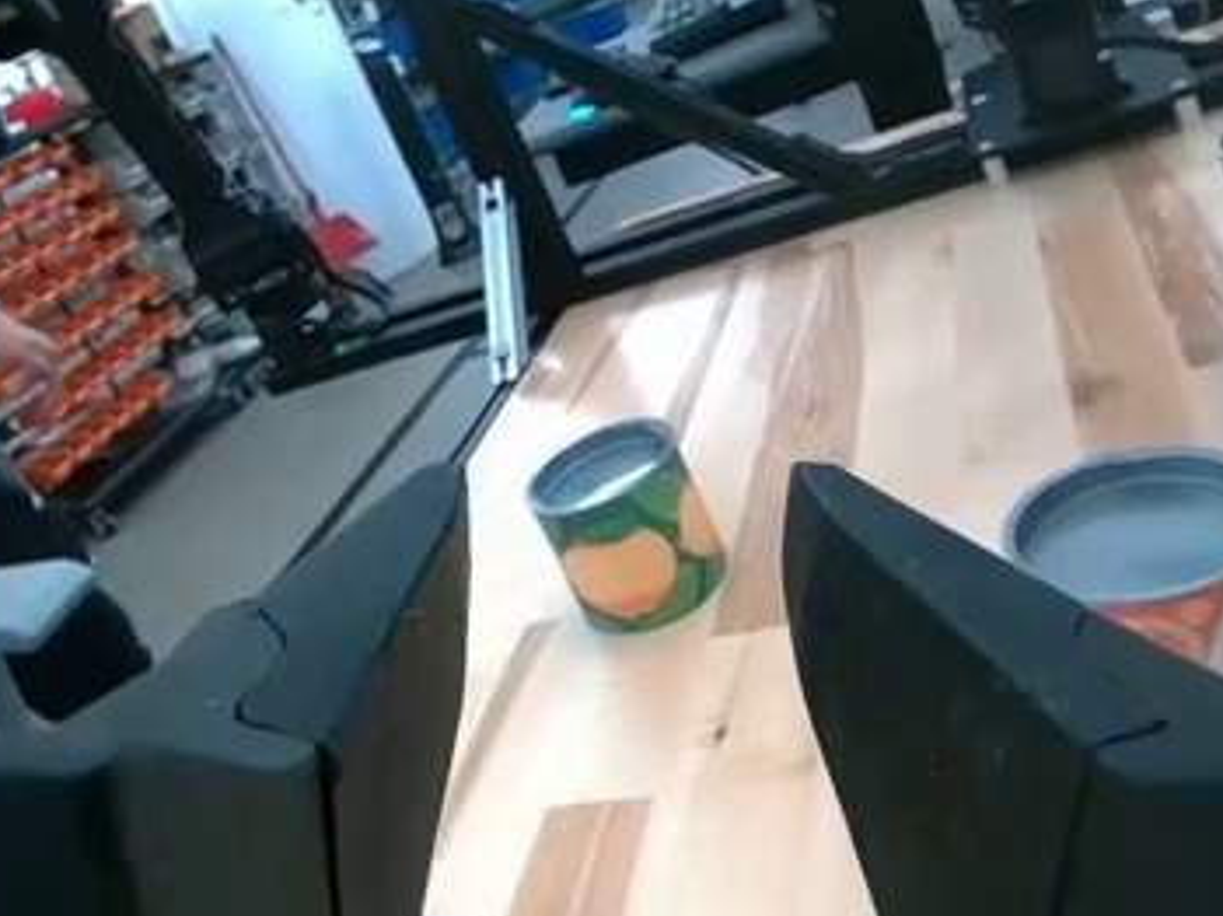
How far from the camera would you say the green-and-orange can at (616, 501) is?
42.3 cm
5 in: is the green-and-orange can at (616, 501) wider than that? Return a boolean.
false
